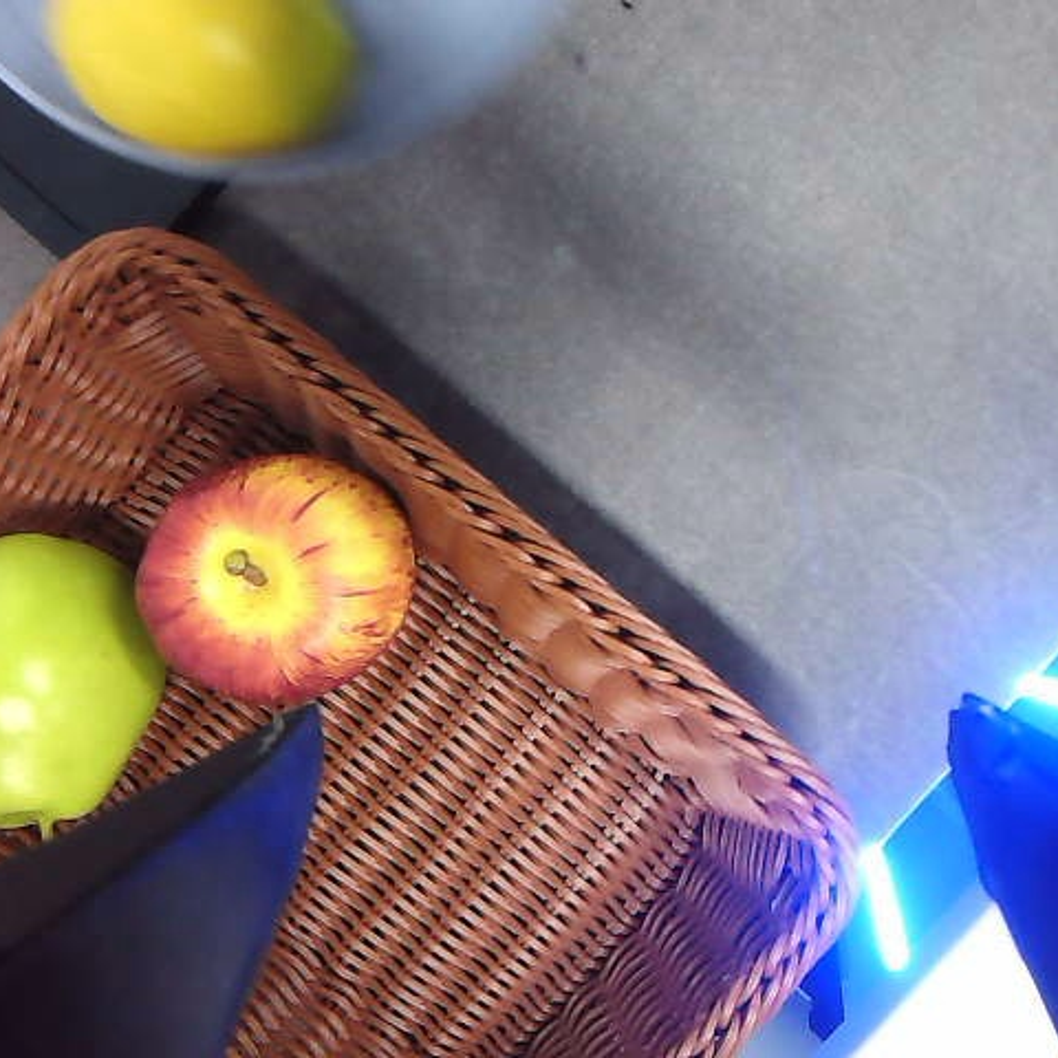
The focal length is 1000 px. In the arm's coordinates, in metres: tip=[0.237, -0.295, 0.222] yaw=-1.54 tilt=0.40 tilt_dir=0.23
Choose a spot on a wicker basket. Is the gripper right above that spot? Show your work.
Wicker basket: pixel (580, 638)
Spot straight below the gripper: (689, 642)
Offset right in the picture ≈ -0.033 m
Offset up in the picture ≈ 0.001 m
Picture right, in the arm's axes = (cos(yaw), sin(yaw)) = (cos(-1.54), sin(-1.54)) = (0.031, -1.000)
Picture up, in the arm's axes = (-sin(yaw), cos(yaw)) = (1.000, 0.031)
Move = offset right × picture right + offset up × picture up = -0.033 × (0.031, -1.000) + 0.001 × (1.000, 0.031) = (0.000, 0.033) m
Goal = tip + move = (0.237, -0.295) + (0.000, 0.033) = (0.237, -0.262) m
Length of the move = √(0.000² + 0.033²) = 0.033 m
Lined up (within 0.02 m)? 0.033 ≥ 0.02, so no
